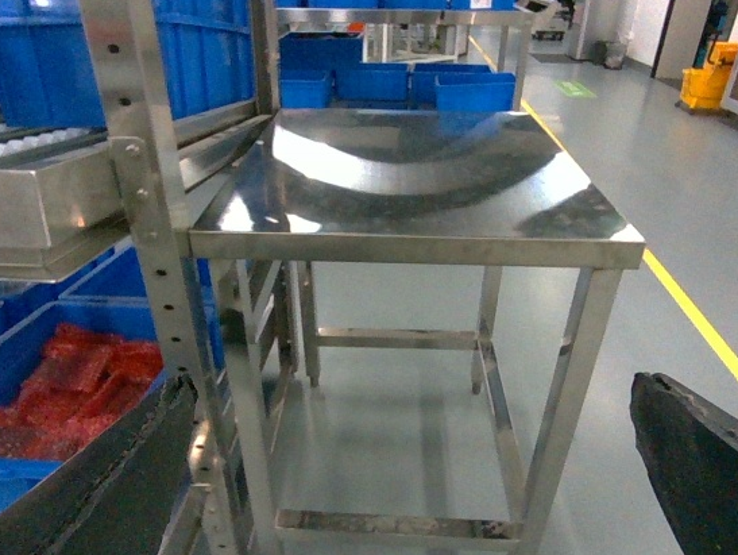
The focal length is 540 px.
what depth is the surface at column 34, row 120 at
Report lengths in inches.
Approx. 35.7 inches.
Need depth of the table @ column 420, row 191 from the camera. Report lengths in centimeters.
Approx. 77.1 centimeters.
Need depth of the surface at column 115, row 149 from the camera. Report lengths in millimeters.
Approx. 545 millimeters.
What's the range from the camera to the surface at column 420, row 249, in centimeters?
Approx. 64.7 centimeters.
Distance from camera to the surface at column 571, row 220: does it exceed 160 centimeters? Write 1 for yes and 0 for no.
0
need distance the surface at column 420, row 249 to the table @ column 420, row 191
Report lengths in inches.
Approx. 6.0 inches.
